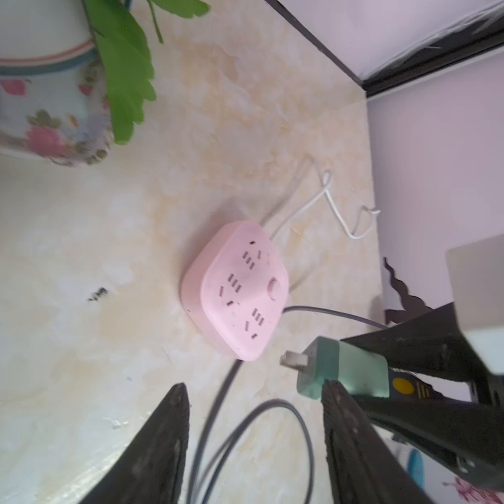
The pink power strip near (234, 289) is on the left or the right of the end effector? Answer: left
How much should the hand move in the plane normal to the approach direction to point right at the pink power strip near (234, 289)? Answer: 15 mm left, 51 mm down
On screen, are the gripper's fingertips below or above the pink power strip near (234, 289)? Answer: below
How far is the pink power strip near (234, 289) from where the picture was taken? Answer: around 234 mm
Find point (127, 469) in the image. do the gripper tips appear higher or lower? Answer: higher
